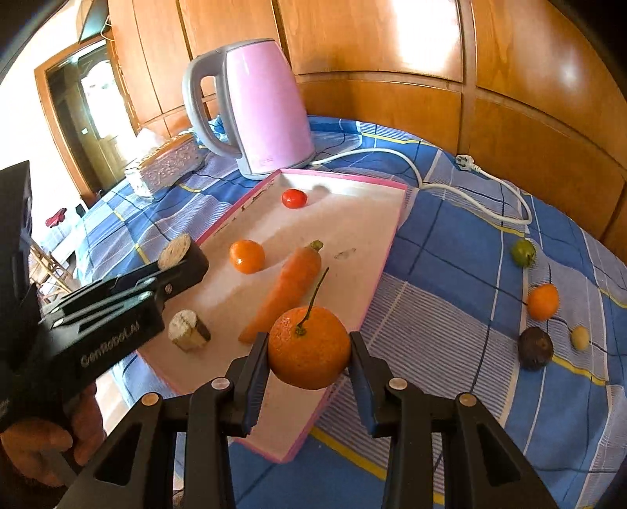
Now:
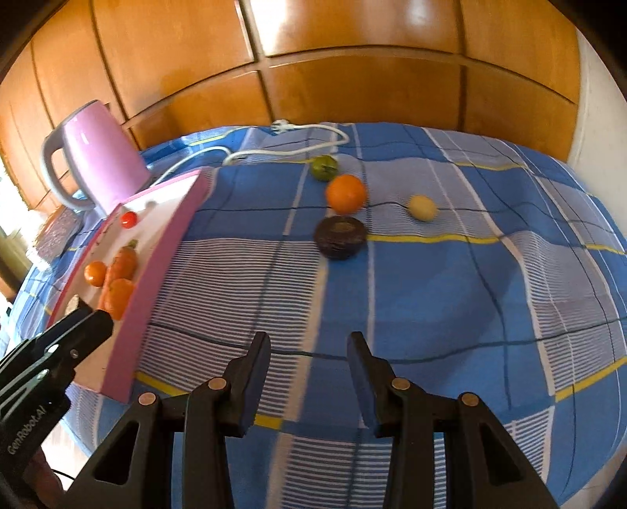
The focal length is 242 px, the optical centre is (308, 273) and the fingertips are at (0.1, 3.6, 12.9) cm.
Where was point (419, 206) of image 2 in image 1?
[580, 337]
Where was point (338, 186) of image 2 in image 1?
[543, 293]
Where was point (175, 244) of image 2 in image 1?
[381, 275]
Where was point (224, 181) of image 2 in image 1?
[424, 211]
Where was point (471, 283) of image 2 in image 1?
[581, 418]
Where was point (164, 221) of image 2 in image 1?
[350, 225]
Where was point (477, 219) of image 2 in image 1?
[600, 359]
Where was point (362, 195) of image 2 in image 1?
[554, 309]
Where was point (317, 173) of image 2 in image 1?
[519, 257]
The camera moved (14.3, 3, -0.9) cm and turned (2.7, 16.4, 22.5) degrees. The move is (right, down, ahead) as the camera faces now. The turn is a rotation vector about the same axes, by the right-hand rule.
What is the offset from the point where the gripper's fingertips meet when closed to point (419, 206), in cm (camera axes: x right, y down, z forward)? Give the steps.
In image 1: (580, 337)
Lens distortion: too large to triangulate
Depth ≈ 19.8 cm
Right of the camera ≈ 10.1 cm
Down from the camera ≈ -6.1 cm
Offset = (right, down, depth) − fingertips = (10.1, -6.1, 19.8) − (0.1, 3.6, 12.9) = (10.0, -9.7, 6.9) cm
Between the fingers? no
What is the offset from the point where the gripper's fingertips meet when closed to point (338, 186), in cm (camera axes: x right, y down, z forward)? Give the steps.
In image 1: (543, 293)
Lens distortion: too large to triangulate
Depth ≈ 21.1 cm
Right of the camera ≈ 2.8 cm
Down from the camera ≈ -7.9 cm
Offset = (right, down, depth) − fingertips = (2.8, -7.9, 21.1) − (0.1, 3.6, 12.9) = (2.7, -11.5, 8.2) cm
Between the fingers? no
